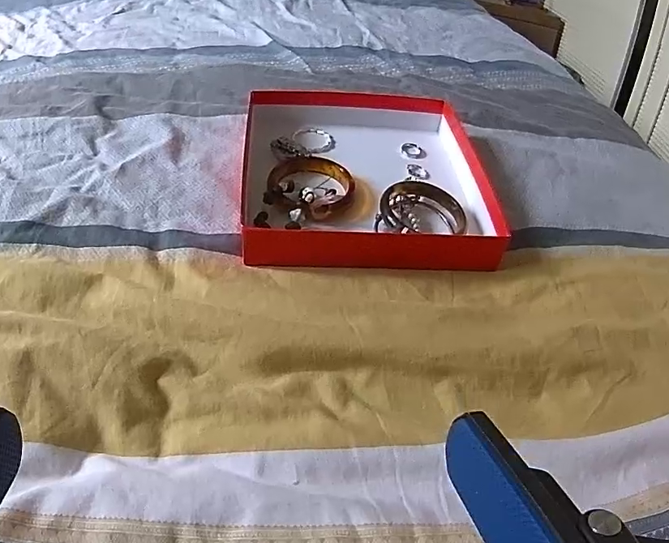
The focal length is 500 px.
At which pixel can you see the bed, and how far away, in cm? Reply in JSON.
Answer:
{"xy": [62, 333], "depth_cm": 28.6}

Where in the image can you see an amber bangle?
(333, 175)

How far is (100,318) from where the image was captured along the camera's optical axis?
302mm

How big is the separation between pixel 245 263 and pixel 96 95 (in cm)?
33.7

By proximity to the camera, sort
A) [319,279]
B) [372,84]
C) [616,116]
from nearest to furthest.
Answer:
[319,279], [372,84], [616,116]

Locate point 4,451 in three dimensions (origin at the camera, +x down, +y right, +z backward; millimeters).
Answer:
(38, -67, -83)

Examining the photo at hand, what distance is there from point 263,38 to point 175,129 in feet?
1.050

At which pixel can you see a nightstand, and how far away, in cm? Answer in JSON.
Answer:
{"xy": [524, 21], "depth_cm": 160.4}

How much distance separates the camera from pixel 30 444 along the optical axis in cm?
23.2

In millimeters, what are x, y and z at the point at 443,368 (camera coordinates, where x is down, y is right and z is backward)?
(61, 71, -312)

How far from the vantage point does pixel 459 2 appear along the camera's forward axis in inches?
42.34

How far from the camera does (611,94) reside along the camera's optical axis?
1.438 meters

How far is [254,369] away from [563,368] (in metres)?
0.212

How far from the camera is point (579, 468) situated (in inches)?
10.48

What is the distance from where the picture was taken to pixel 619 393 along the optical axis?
0.310 metres

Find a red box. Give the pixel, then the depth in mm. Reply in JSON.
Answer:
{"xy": [374, 254], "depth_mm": 364}

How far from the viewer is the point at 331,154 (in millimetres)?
473

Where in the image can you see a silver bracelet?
(315, 138)

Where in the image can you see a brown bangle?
[443, 201]

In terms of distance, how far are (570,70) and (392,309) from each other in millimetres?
1710

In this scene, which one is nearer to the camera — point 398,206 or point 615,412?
point 615,412

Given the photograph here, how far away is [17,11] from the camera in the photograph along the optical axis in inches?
32.95

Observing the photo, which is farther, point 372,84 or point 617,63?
point 617,63
